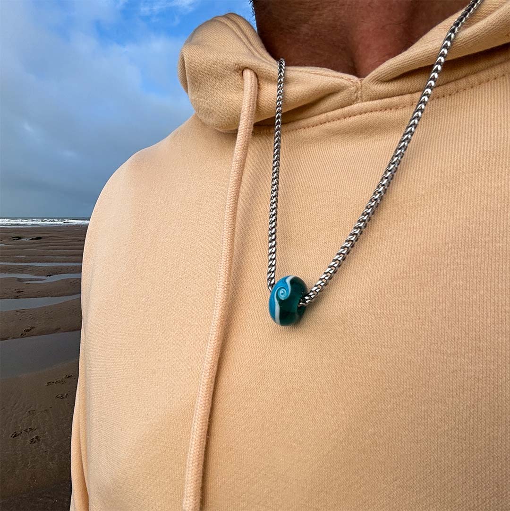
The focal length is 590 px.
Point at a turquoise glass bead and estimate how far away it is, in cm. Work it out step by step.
Pixel: (287, 300)
Edge pixels: (282, 325), (293, 275)
Size in pixels = sqrt((293 - 282)**2 + (325 - 275)**2) = 51 px
Actual size ~ 1.5 cm
Depth = focal length * actual size / size in pixels = 590 * 1.5 / 51 = 17.4 cm
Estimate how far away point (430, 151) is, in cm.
17.5
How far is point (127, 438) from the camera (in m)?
0.194
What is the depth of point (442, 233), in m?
0.166
